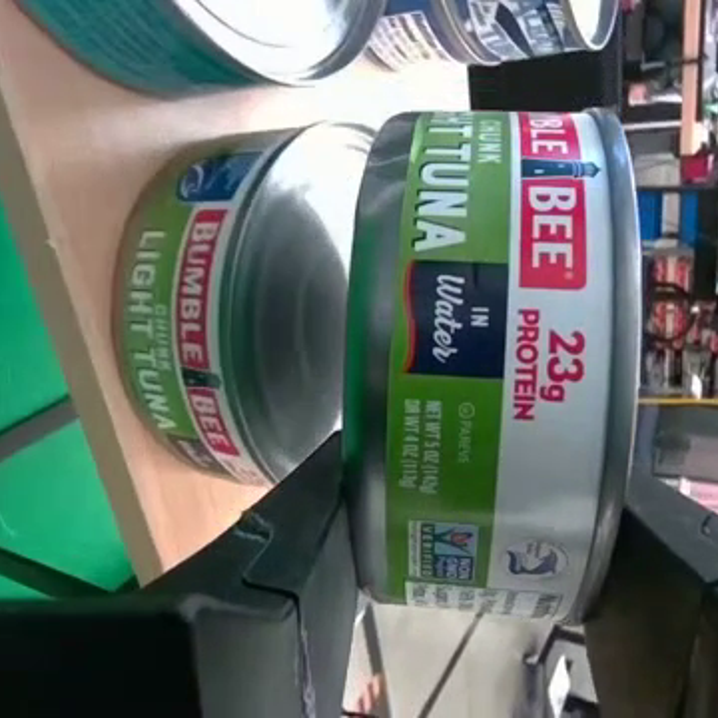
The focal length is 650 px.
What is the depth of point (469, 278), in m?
0.076
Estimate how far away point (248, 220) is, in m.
0.116
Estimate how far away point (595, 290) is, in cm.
7.6
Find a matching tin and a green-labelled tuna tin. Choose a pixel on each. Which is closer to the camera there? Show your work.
Matching tin: pixel (222, 300), depth ≈ 11.3 cm
Green-labelled tuna tin: pixel (493, 300), depth ≈ 7.6 cm
Compare the depths: 7.6 < 11.3
Closer: green-labelled tuna tin
